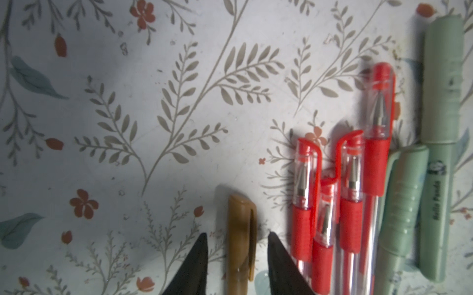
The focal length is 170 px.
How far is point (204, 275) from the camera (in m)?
0.08
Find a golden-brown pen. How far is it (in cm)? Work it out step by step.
Location: (241, 256)
Endpoints: (227, 244), (256, 244)
Size in pixels = 256 - 227 = 29 px
Actual size ~ 1.7 cm
Depth = focal length * actual size / size in pixels = 170 * 1.7 / 29 = 10.0 cm
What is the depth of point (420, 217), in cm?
9.9
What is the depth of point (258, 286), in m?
0.11
